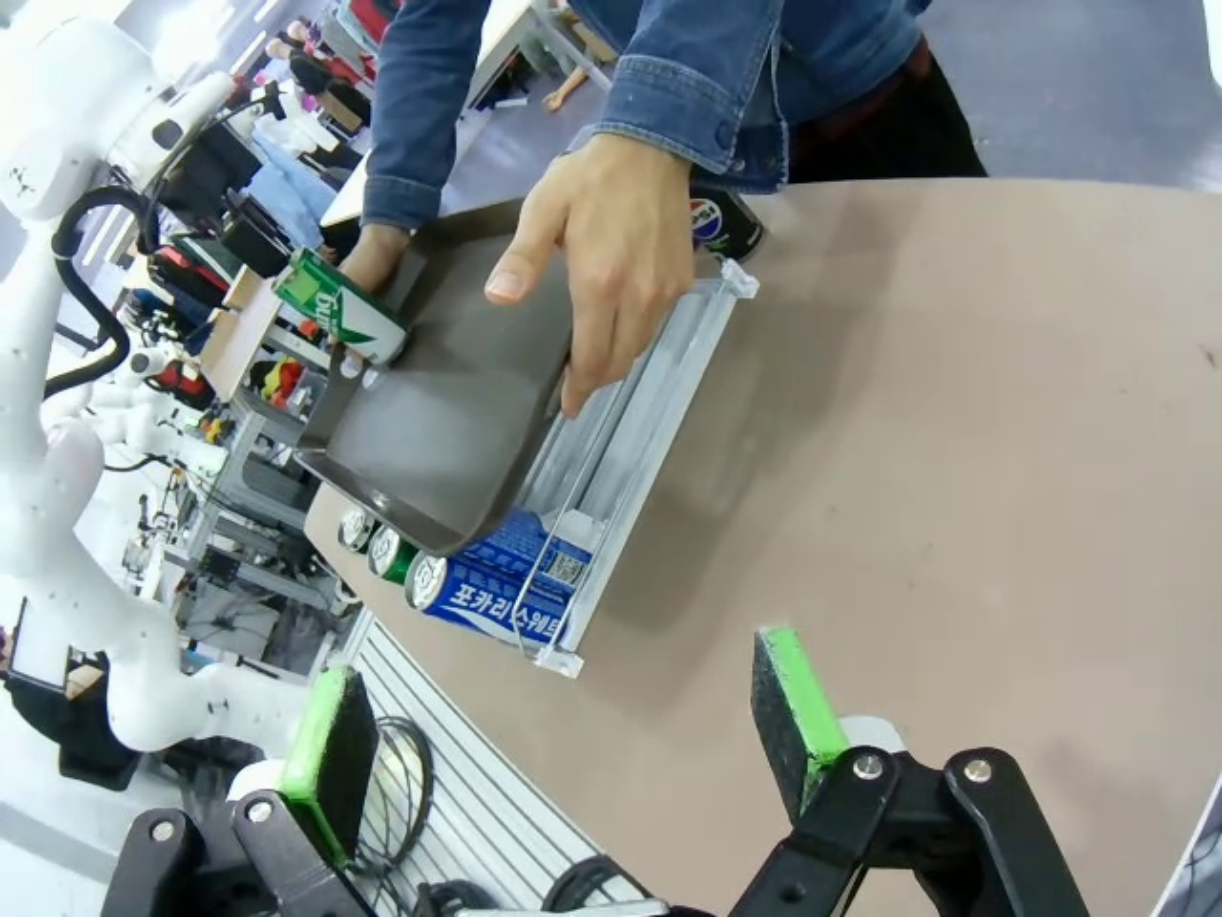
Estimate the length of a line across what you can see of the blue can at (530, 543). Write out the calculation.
True span ≈ 4.9 cm
Endpoints: (516, 578), (540, 520)
Apparent span = √((540 − 516)² + (578 − 520)²) = 63 px
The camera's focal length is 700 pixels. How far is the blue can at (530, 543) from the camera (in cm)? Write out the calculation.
Distance = focal length × true span / apparent span = 700 × 4.9 / 63 = 54.4 cm
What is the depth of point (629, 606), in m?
0.549
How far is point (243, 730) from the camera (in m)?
0.871
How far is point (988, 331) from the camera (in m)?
0.429
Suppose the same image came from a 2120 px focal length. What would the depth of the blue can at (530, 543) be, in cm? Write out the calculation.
Distance = focal length × true span / apparent span = 2120 × 4.9 / 63 = 164.9 cm
